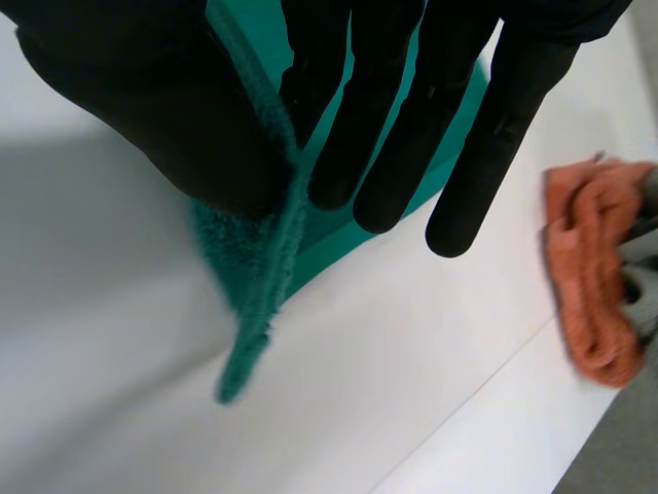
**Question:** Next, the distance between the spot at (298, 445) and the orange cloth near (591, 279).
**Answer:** roughly 28.6 centimeters

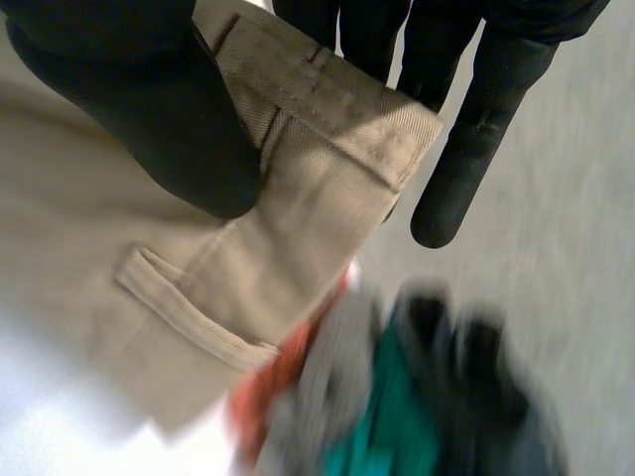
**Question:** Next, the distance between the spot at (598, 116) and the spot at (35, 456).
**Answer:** roughly 67.4 centimeters

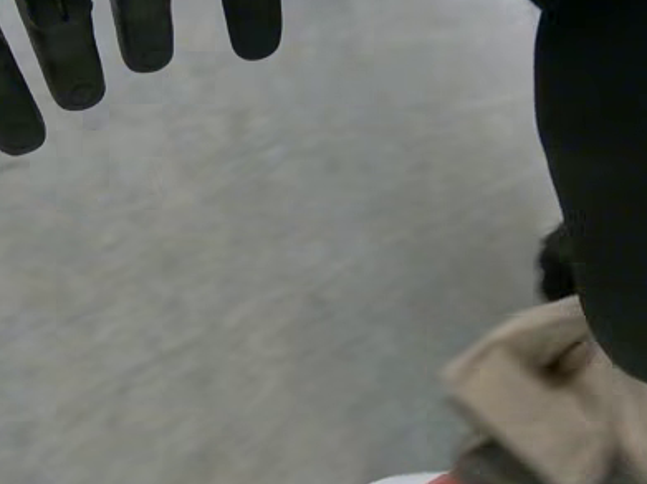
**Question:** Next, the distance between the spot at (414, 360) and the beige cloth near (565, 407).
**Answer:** roughly 59.8 centimeters

